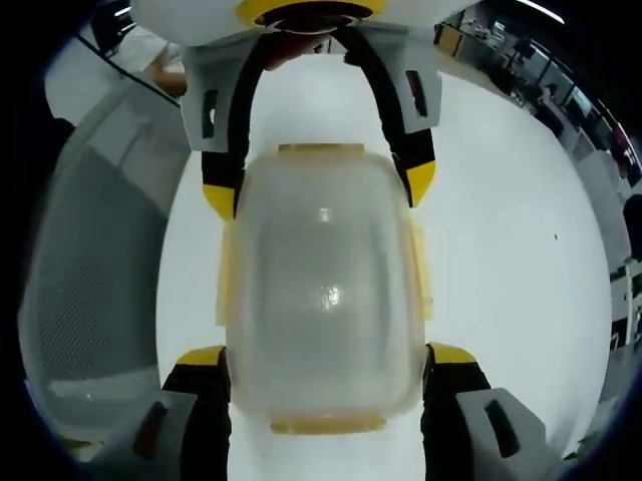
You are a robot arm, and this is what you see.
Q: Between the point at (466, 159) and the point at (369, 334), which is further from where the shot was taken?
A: I think the point at (466, 159).
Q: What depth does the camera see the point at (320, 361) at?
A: It's about 4.9 in away.
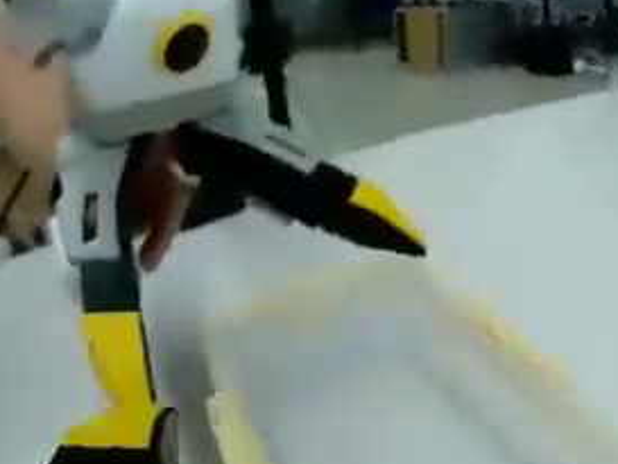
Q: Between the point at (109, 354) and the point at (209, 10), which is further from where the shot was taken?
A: I think the point at (209, 10).
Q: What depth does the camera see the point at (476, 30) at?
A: It's about 172.3 in away.
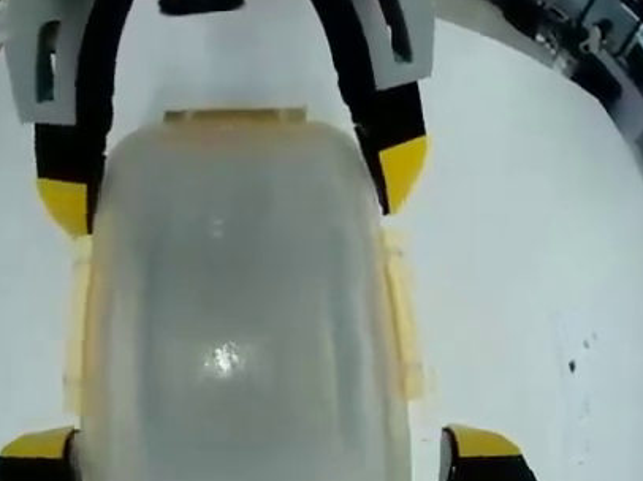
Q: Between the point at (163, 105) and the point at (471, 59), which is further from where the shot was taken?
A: I think the point at (471, 59).
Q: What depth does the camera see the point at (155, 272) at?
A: It's about 5.1 in away.
